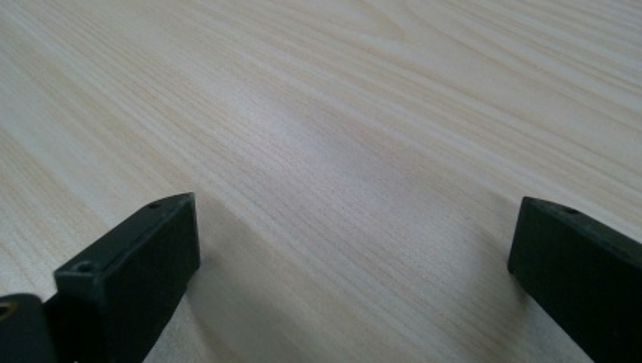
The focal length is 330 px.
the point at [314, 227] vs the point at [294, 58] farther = point at [294, 58]
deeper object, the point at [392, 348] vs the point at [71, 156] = point at [71, 156]
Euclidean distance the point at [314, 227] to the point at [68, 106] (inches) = 4.2
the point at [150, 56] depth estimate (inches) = 5.4
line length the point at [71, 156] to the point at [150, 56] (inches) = 2.0
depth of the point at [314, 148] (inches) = 4.6
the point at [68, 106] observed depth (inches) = 5.0
